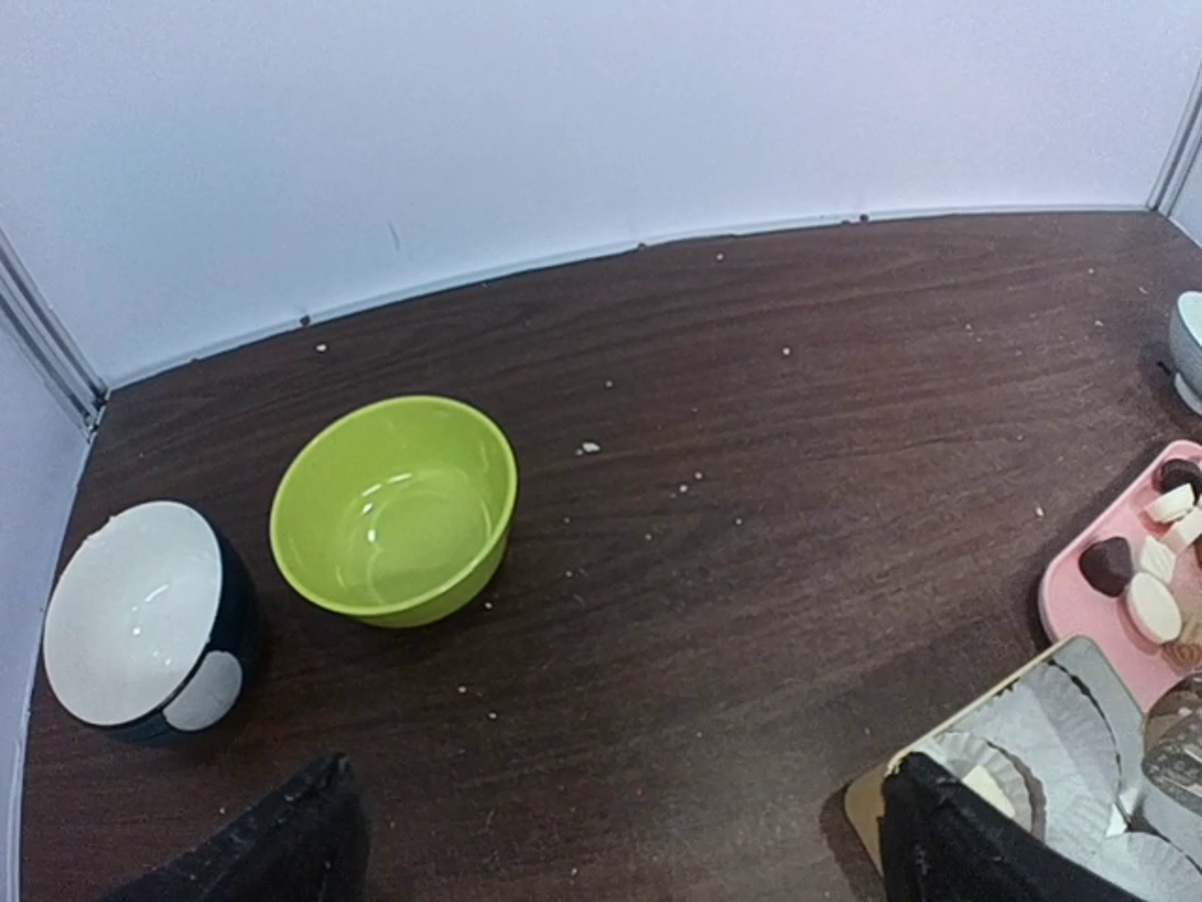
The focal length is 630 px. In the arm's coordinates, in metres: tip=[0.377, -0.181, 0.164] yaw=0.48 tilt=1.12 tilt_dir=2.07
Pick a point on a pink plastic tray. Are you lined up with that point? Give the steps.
Pink plastic tray: pixel (1075, 609)
Where the gripper would land if lowered vertically: (641, 864)
Error right in the picture ≈ 0.219 m
Error up in the picture ≈ 0.091 m
Picture right, in the arm's axes = (cos(yaw), sin(yaw)) = (cos(0.48), sin(0.48)) = (0.887, 0.462)
Picture up, in the arm's axes = (-sin(yaw), cos(yaw)) = (-0.462, 0.887)
Move = error right · picture right + error up · picture up = 0.219 · (0.887, 0.462) + 0.091 · (-0.462, 0.887) = (0.152, 0.182) m
New position = tip + move = (0.377, -0.181) + (0.152, 0.182) = (0.529, 0.001) m
Distance to move = √(0.152² + 0.182²) = 0.237 m
Lined up (within 0.02 m)? 0.237 ≥ 0.02, so no
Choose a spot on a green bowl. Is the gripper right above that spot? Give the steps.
Green bowl: pixel (395, 506)
Where the gripper would land if lowered vertically: (641, 864)
Error right in the picture ≈ -0.120 m
Error up in the picture ≈ 0.159 m
Picture right, in the arm's axes = (cos(yaw), sin(yaw)) = (cos(0.48), sin(0.48)) = (0.887, 0.462)
Picture up, in the arm's axes = (-sin(yaw), cos(yaw)) = (-0.462, 0.887)
Move = error right · picture right + error up · picture up = -0.120 · (0.887, 0.462) + 0.159 · (-0.462, 0.887) = (-0.180, 0.086) m
New position = tip + move = (0.377, -0.181) + (-0.180, 0.086) = (0.197, -0.095) m
Distance to move = √((-0.180)² + 0.086²) = 0.199 m
Lined up (within 0.02 m)? 0.199 ≥ 0.02, so no
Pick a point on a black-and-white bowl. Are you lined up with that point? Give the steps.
Black-and-white bowl: pixel (147, 637)
Where the gripper would land if lowered vertically: (641, 864)
Error right in the picture ≈ -0.242 m
Error up in the picture ≈ 0.074 m
Picture right, in the arm's axes = (cos(yaw), sin(yaw)) = (cos(0.48), sin(0.48)) = (0.887, 0.462)
Picture up, in the arm's axes = (-sin(yaw), cos(yaw)) = (-0.462, 0.887)
Move = error right · picture right + error up · picture up = -0.242 · (0.887, 0.462) + 0.074 · (-0.462, 0.887) = (-0.249, -0.046) m
New position = tip + move = (0.377, -0.181) + (-0.249, -0.046) = (0.128, -0.227) m
Distance to move = √((-0.249)² + (-0.046)²) = 0.253 m
Lined up (within 0.02 m)? 0.253 ≥ 0.02, so no
